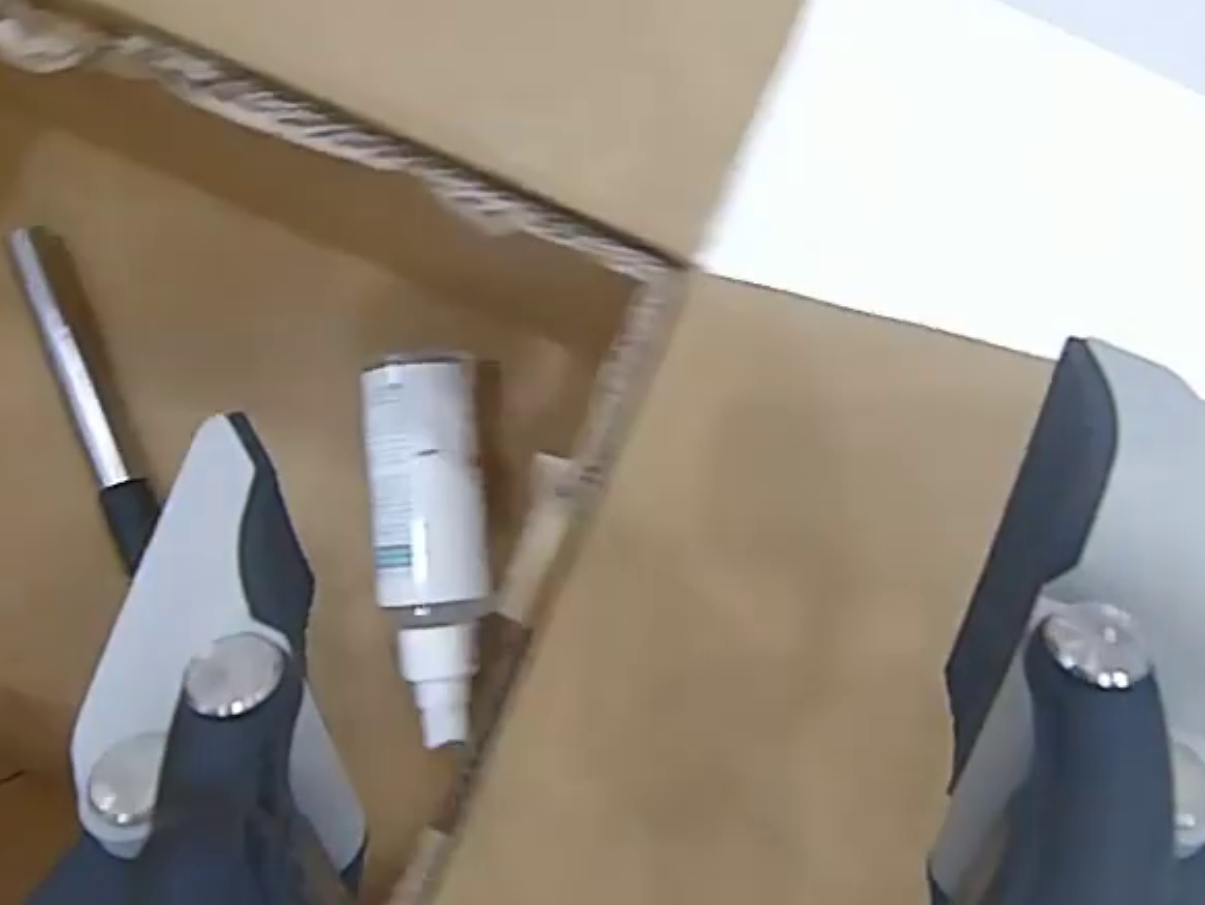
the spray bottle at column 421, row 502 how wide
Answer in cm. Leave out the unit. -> 3.8
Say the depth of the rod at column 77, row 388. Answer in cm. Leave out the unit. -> 35.8
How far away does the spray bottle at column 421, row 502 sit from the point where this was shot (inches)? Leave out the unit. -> 13.4
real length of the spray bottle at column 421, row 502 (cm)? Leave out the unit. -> 13.4
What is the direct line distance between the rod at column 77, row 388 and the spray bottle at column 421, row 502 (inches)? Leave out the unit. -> 5.3
